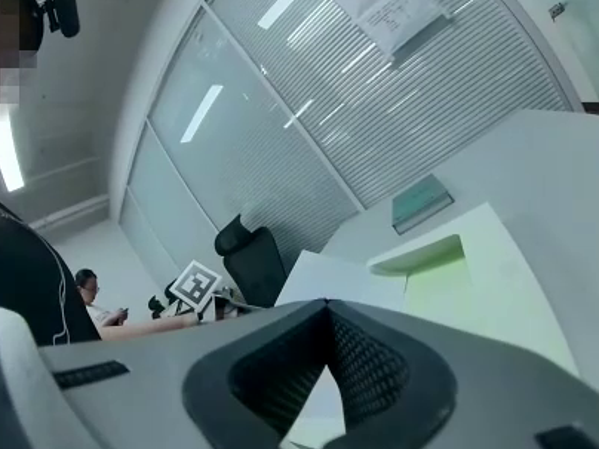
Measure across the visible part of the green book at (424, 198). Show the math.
True span ≈ 16.5 cm
Edges: (393, 218), (443, 187)
Span in the image = √((443 − 393)² + (218 − 187)²) = 59 px
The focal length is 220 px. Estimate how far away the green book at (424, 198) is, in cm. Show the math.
Distance from the camera = focal length × true span ÷ span in the image = 220 × 16.5 ÷ 59 = 61.5 cm
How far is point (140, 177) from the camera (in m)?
1.959
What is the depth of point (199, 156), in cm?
150.3
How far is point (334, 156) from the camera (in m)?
1.141
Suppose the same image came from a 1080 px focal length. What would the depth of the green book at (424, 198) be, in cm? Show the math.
Distance from the camera = focal length × true span ÷ span in the image = 1080 × 16.5 ÷ 59 = 302.0 cm
